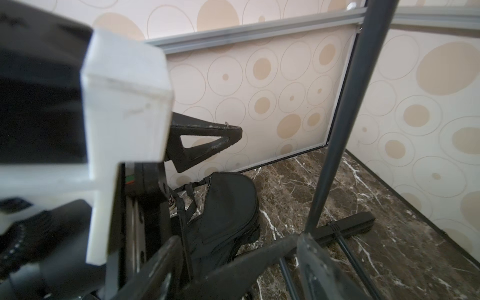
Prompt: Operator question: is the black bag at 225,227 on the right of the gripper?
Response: no

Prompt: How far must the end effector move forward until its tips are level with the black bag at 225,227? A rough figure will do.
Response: Approximately 26 centimeters.

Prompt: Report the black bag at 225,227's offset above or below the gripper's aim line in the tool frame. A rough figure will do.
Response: 30 centimeters down.

